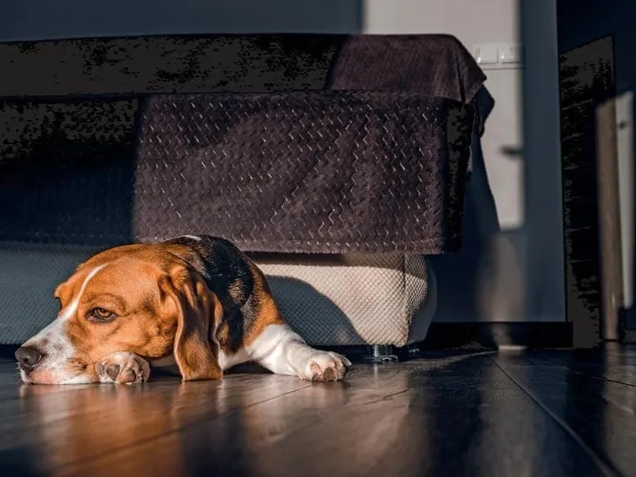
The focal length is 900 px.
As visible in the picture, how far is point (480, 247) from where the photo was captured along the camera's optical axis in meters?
3.84

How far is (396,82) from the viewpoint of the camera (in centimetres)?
352

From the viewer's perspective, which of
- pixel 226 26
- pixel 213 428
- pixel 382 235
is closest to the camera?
pixel 213 428

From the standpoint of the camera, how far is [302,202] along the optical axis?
228 cm

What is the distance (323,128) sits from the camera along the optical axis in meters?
2.32

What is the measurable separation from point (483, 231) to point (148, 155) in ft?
6.25

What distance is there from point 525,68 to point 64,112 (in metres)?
2.26

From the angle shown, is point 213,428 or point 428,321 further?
point 428,321

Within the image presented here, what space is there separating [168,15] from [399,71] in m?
1.45

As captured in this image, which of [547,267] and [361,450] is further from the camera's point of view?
[547,267]

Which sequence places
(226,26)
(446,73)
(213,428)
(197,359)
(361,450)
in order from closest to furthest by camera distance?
(361,450) < (213,428) < (197,359) < (446,73) < (226,26)

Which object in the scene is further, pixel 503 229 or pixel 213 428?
pixel 503 229

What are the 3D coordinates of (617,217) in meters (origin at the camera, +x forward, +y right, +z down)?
(4.71, 1.58, -0.11)

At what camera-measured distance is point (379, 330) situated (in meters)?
2.38

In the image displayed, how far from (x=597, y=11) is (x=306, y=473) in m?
4.48

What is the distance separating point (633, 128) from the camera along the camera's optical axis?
17.1 ft

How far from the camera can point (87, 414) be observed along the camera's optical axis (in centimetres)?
112

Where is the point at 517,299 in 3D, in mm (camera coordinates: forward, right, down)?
(3832, 856, 262)

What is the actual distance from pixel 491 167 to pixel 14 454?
3.29 meters

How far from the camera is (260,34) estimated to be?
13.0 ft

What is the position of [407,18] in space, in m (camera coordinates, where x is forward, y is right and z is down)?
(4.17, 0.42, -1.02)

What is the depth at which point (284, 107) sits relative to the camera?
2332mm

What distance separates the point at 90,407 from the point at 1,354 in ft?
6.18
